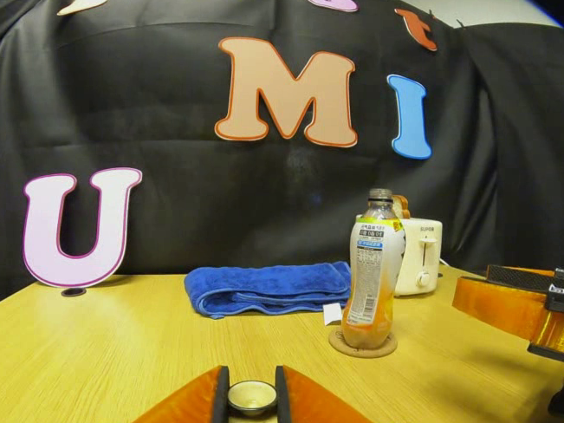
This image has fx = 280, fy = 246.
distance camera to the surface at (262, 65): 0.559 m
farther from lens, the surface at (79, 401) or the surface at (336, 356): the surface at (336, 356)
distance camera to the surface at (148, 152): 0.525 m
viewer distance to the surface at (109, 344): 0.234 m
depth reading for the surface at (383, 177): 0.659 m
